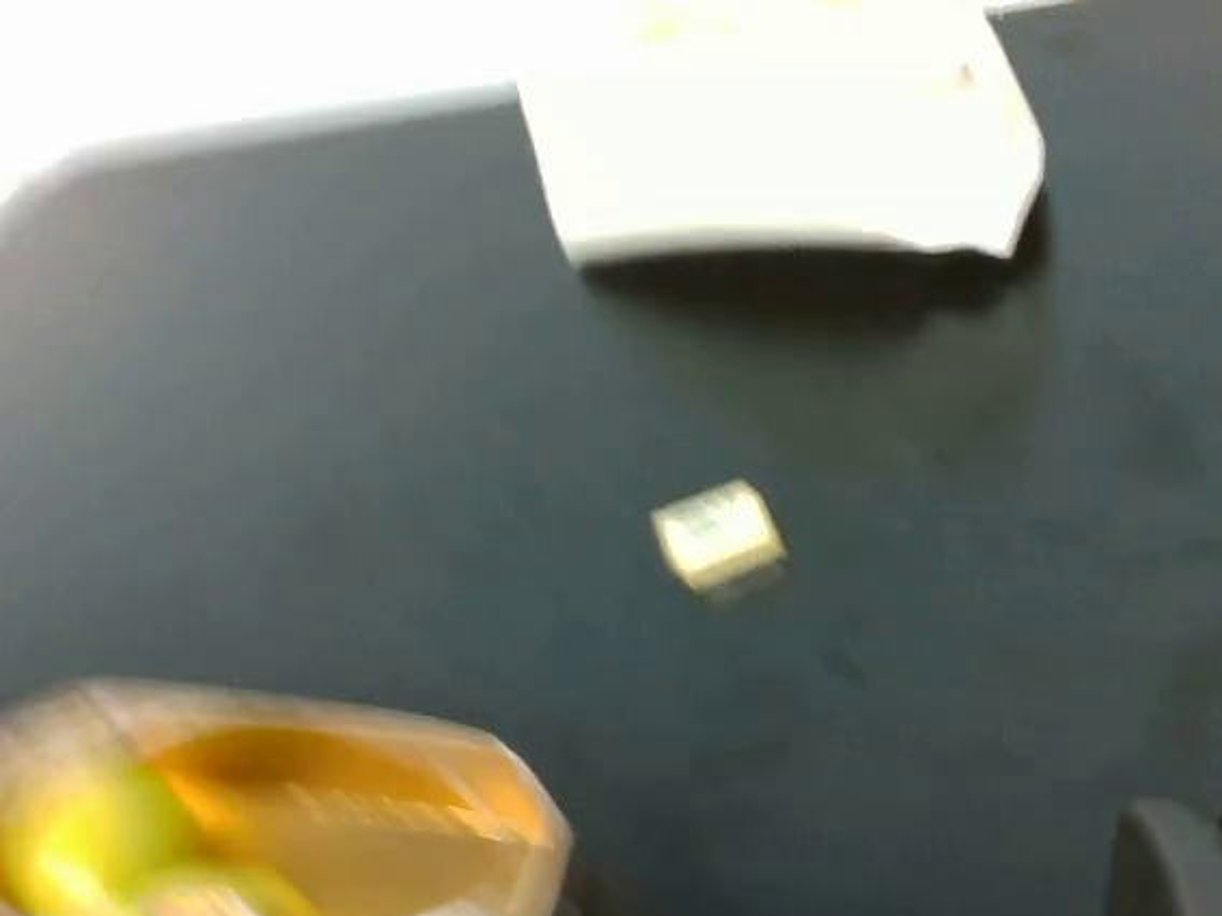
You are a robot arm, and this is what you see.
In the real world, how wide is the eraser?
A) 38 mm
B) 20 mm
A)
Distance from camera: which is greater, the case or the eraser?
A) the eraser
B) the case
B)
